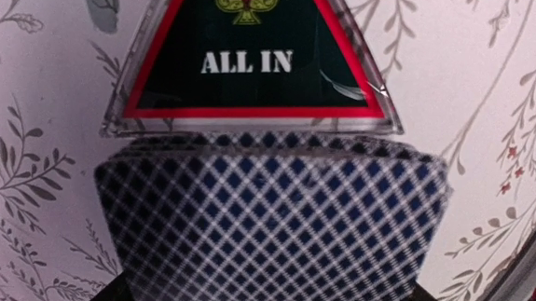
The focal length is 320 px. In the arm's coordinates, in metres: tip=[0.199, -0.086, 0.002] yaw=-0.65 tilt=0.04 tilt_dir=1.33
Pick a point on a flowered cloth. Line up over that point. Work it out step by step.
Flowered cloth: at (487, 83)
Spot straight below the gripper: (262, 274)
Error right in the picture ≈ 0.059 m
Error up in the picture ≈ 0.065 m
Picture right, in the arm's axes = (cos(yaw), sin(yaw)) = (cos(-0.65), sin(-0.65)) = (0.796, -0.605)
Picture up, in the arm's axes = (-sin(yaw), cos(yaw)) = (0.605, 0.796)
Move = error right × picture right + error up × picture up = 0.059 × (0.796, -0.605) + 0.065 × (0.605, 0.796) = (0.086, 0.016) m
Goal = tip + move = (0.199, -0.086) + (0.086, 0.016) = (0.285, -0.070) m
Length of the move = √(0.086² + 0.016²) = 0.087 m
Lined up before moving (within 0.02 m)? 0.087 ≥ 0.02, so no
